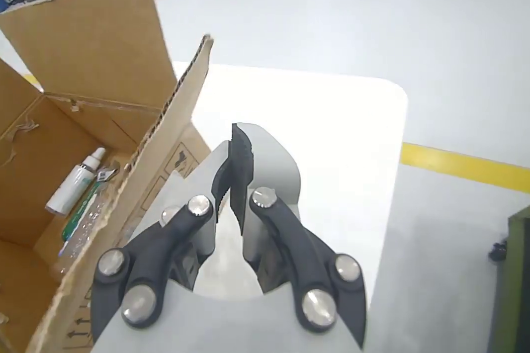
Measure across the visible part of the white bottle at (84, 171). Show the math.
Real size ≈ 13.5 cm
Edge pixels: (54, 212), (102, 147)
Size in pixels = √((102 - 54)² + (212 - 147)²) = 81 px
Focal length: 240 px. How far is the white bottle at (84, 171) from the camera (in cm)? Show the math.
Distance from the camera = focal length × real size / size in pixels = 240 × 13.5 / 81 = 40.0 cm
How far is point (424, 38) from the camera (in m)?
1.190
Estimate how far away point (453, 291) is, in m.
0.635
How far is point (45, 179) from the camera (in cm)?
40.5
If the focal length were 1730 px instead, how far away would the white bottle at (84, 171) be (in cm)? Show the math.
Distance from the camera = focal length × real size / size in pixels = 1730 × 13.5 / 81 = 288.3 cm
